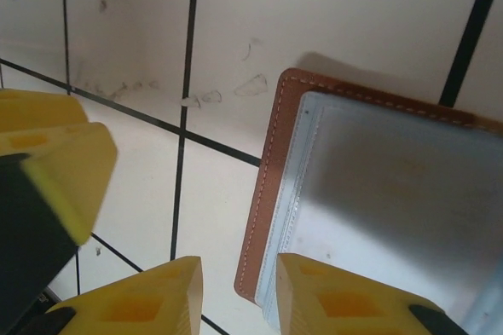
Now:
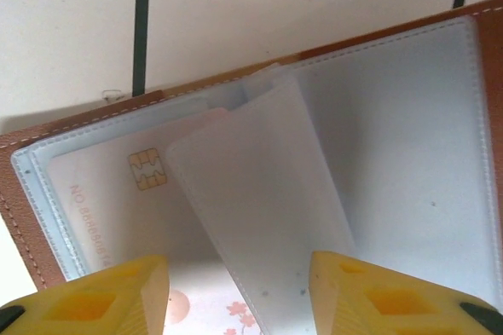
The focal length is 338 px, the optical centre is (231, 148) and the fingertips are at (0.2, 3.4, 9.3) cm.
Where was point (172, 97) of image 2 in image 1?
[479, 128]
